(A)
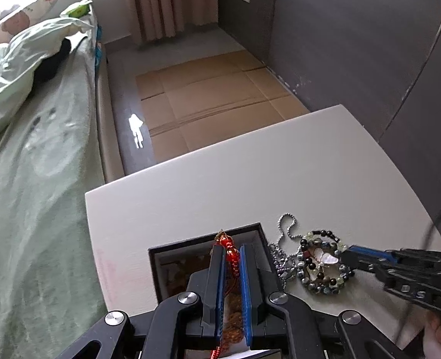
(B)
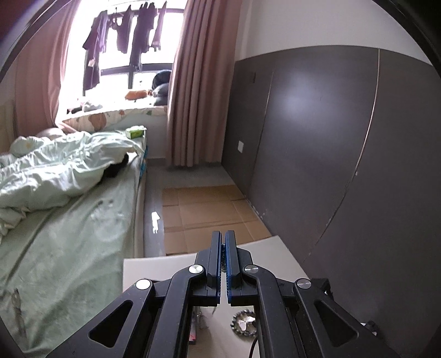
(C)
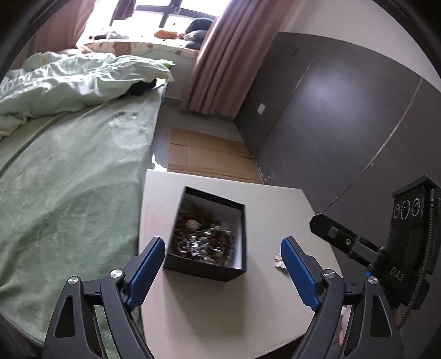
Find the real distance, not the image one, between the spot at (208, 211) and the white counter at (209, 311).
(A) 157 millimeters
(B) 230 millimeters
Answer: A
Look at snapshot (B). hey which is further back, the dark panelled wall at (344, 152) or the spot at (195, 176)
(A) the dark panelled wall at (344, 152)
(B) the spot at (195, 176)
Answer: B
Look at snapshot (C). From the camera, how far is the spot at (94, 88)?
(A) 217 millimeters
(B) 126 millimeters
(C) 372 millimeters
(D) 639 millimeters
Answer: C
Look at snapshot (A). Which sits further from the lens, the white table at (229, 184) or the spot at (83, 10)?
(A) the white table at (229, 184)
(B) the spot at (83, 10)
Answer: B
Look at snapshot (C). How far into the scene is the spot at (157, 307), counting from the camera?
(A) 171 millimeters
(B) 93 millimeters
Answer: A
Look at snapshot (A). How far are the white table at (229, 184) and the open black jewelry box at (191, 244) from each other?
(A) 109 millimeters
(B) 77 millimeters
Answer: A
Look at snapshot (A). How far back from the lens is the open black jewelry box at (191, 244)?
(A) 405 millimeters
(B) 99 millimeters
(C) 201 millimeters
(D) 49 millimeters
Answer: C
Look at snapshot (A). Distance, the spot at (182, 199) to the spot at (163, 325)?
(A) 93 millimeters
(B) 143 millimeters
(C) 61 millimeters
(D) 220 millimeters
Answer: D
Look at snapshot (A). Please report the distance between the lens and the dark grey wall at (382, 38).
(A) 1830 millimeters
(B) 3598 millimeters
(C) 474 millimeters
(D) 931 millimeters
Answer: C
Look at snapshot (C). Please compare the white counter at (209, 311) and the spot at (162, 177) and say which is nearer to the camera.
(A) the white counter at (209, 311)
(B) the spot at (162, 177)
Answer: A
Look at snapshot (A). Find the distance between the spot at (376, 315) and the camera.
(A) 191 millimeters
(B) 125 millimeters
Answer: A
